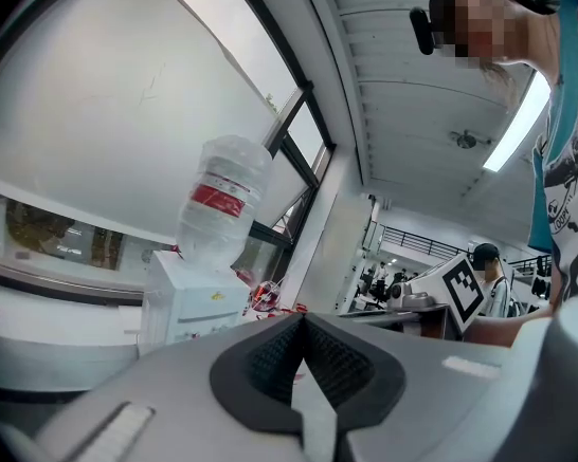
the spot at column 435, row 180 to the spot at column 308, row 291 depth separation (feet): 1
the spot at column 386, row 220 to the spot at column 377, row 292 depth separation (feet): 8
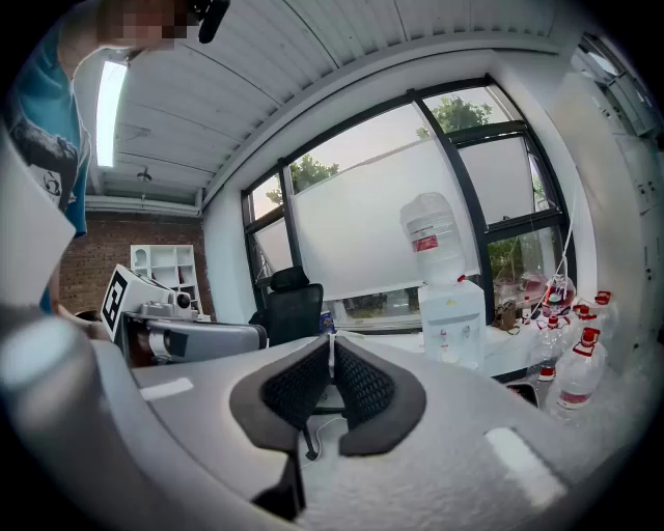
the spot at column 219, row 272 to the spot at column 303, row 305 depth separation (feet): 3
